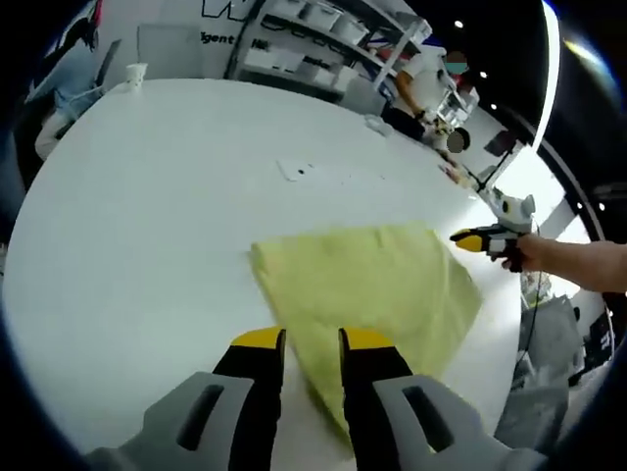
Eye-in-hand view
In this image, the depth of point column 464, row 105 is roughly 2.93m.
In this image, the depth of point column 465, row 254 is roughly 0.42m.
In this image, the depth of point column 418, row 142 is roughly 1.35m.
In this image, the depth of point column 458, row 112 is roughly 3.18m.
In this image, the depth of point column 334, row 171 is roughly 0.36m.
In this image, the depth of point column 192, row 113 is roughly 0.31m.
